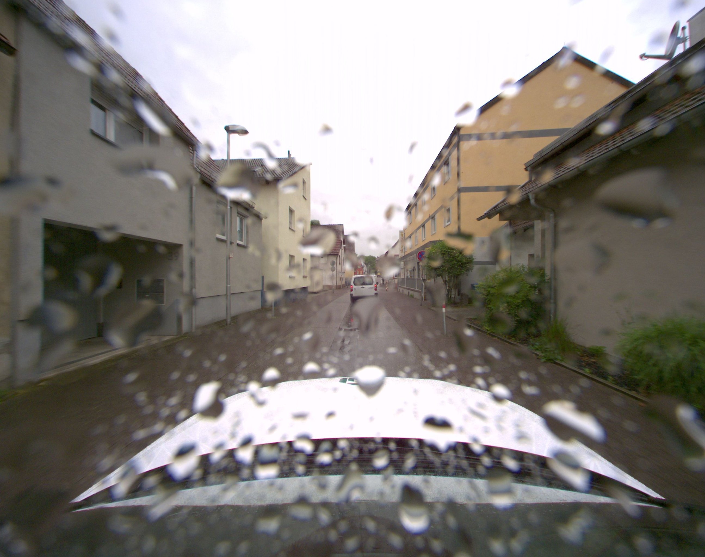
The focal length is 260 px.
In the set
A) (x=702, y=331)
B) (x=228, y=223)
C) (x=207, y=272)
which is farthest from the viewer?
(x=228, y=223)

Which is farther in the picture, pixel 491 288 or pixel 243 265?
pixel 243 265

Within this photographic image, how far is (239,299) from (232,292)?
2.02 ft

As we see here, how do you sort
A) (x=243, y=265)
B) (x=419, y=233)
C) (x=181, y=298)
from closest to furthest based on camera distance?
1. (x=181, y=298)
2. (x=243, y=265)
3. (x=419, y=233)

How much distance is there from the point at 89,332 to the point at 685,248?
11.9m

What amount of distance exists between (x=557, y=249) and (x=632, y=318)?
2.54 m

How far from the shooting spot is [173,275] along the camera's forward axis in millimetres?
6964

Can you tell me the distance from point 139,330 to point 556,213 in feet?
35.5

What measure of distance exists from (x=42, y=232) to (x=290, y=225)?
41.8 ft

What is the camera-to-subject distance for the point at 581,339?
18.0ft

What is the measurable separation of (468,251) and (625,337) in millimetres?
9607

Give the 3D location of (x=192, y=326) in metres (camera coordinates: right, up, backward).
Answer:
(-4.53, -1.34, -7.23)

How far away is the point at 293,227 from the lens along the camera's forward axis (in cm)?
1654

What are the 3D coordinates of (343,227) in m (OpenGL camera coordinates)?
(-2.20, 7.75, -41.67)

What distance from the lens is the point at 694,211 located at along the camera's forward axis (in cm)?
360

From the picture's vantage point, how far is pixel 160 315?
22.8ft

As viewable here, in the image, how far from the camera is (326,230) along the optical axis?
135 feet

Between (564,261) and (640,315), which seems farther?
(564,261)

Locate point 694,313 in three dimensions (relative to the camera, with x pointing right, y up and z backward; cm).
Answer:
(460, -49, -360)

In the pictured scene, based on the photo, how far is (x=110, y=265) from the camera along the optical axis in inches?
272

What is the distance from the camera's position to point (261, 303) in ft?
42.7

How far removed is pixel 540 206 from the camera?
6.99m

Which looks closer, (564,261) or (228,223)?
(564,261)
